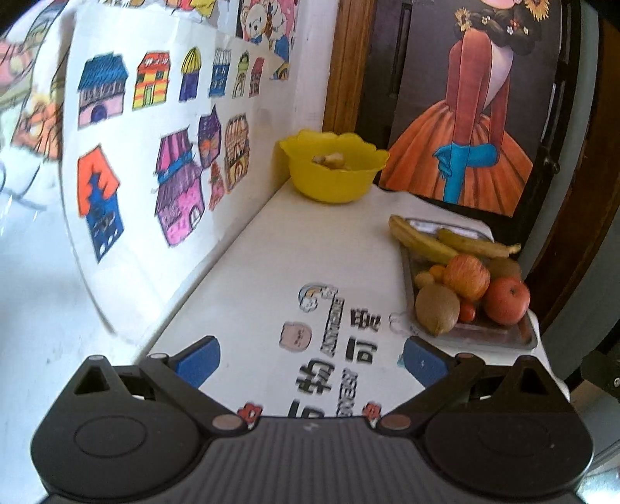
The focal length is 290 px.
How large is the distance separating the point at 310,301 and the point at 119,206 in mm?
238

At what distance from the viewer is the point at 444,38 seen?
1.948 ft

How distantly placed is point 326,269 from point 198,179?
0.210m

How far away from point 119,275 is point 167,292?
0.214 ft

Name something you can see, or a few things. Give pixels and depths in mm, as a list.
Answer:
- kiwi (437, 308): 305 mm
- tray (523, 341): 312 mm
- apple (506, 299): 318 mm

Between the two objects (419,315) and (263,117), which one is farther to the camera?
(263,117)

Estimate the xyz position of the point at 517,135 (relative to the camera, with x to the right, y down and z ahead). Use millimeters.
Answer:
(740, -480, 751)

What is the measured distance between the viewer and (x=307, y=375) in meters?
0.264

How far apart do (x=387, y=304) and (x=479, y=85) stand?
84.1 cm

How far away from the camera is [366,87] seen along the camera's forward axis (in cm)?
72.5

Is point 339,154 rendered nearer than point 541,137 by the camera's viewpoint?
Yes

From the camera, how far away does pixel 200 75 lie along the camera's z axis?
0.720 feet

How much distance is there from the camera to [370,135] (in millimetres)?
819

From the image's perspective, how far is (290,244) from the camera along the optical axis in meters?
0.437

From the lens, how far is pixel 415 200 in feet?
2.119

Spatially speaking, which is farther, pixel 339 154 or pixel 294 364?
pixel 339 154

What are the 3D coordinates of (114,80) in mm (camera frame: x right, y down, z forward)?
(-134, -128, 127)

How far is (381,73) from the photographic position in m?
0.691
